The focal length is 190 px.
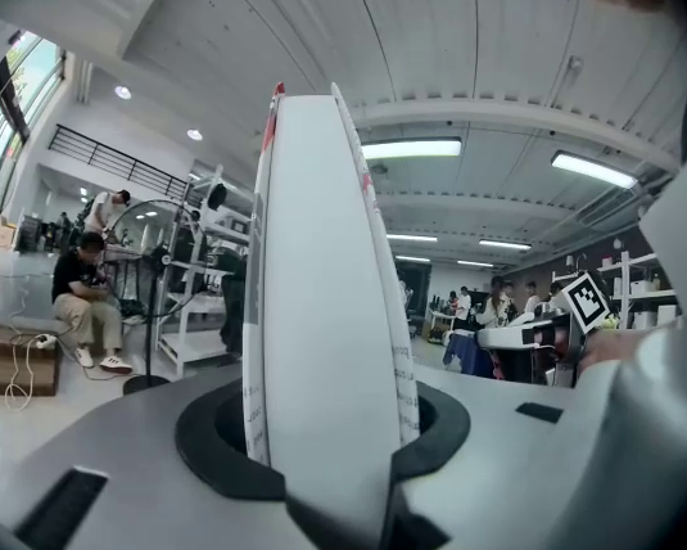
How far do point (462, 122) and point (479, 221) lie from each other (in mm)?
2736

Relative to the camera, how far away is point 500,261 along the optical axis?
4814 mm

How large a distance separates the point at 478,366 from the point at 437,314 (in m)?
2.514

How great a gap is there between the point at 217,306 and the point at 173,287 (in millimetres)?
894

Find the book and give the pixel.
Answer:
(322, 315)

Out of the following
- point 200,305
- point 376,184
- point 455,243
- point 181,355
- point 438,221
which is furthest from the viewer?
point 455,243

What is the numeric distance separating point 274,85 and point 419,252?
191.19 inches

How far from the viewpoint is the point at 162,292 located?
1.560 meters

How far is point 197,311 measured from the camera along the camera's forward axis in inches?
58.08

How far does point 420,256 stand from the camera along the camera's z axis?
5303mm

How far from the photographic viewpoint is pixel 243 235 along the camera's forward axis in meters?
1.855

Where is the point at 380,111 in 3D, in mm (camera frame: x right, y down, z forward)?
(397, -1529, 1486)

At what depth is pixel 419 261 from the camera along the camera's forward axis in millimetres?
5532

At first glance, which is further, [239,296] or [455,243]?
[455,243]

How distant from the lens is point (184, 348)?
1522 millimetres

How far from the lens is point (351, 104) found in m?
1.550

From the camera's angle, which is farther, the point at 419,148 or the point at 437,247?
the point at 437,247

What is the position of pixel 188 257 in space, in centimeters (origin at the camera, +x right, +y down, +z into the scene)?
(-191.3, -18.7, 196.2)
